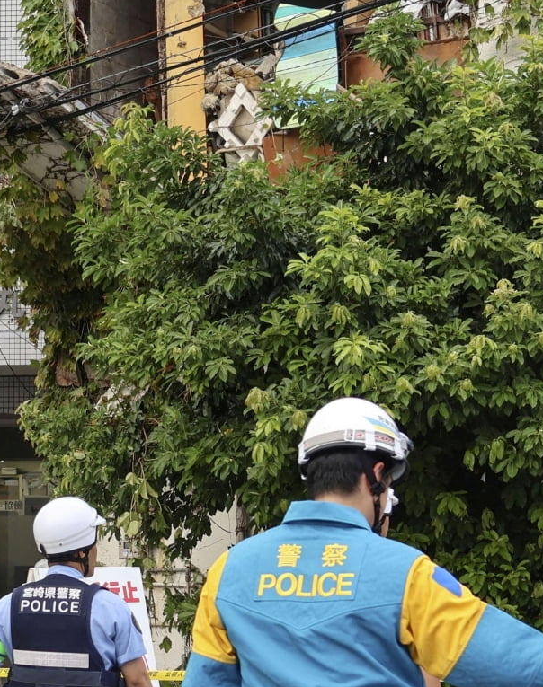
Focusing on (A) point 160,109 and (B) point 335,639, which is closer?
(B) point 335,639

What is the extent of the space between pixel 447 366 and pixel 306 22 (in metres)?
6.29

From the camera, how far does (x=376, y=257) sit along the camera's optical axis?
1032 cm

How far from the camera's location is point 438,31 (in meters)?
14.5

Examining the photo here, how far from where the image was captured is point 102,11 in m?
17.0

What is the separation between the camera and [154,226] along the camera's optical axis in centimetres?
1124

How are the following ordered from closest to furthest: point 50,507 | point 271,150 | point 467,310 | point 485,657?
point 485,657
point 50,507
point 467,310
point 271,150

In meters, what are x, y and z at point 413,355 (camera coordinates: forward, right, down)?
(10.17, 0.87, 0.07)

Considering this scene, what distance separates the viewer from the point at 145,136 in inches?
459

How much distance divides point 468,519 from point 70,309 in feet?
19.1

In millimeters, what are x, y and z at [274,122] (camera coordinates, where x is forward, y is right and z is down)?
(12449, 23, -1651)

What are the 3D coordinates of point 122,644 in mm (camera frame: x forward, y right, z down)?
(6954, -612, 1243)

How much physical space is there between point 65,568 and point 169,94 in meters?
9.42

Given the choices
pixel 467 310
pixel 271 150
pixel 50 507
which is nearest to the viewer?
pixel 50 507

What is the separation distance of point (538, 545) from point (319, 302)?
92.2 inches

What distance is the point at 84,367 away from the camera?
53.2 feet

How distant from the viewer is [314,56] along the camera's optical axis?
15.1 meters

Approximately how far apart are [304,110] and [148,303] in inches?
71.1

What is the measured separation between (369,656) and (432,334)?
6.32 m

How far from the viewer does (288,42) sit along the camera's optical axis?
50.6ft

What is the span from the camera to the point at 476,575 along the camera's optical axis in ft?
36.8

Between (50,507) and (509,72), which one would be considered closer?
(50,507)

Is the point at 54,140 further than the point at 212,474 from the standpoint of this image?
Yes
